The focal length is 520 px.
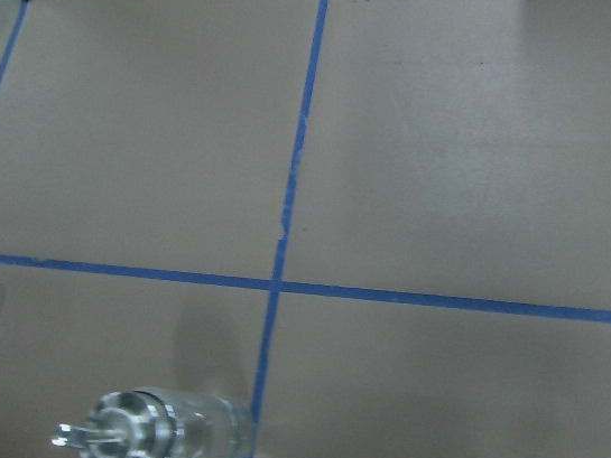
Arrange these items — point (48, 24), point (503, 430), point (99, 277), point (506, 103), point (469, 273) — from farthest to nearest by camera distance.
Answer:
point (48, 24) → point (99, 277) → point (506, 103) → point (469, 273) → point (503, 430)

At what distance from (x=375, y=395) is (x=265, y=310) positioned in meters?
0.126

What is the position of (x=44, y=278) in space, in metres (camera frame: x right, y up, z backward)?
(-0.271, -0.051, -0.548)

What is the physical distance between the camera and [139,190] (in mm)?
557

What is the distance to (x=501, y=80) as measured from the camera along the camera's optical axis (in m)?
0.504

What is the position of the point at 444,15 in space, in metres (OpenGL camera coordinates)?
(0.145, 0.224, -0.541)

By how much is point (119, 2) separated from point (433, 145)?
16.97 inches

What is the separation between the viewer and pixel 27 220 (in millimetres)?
577

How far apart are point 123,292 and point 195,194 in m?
0.122

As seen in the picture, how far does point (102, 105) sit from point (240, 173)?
0.648 ft

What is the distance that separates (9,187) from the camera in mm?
597

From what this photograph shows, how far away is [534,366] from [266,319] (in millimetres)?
234

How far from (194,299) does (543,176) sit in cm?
34.5

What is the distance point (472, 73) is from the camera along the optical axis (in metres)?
0.513

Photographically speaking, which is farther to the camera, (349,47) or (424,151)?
(349,47)

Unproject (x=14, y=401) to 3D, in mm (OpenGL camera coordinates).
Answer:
(-284, -169, -511)

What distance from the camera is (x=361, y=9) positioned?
56.8 centimetres

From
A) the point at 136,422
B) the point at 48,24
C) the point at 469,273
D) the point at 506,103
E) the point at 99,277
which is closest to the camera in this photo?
the point at 136,422

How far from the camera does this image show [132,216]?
548 millimetres

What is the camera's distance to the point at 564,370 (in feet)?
1.346

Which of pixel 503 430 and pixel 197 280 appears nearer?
pixel 503 430

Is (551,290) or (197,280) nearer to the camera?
(551,290)

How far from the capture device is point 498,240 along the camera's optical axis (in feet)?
1.493
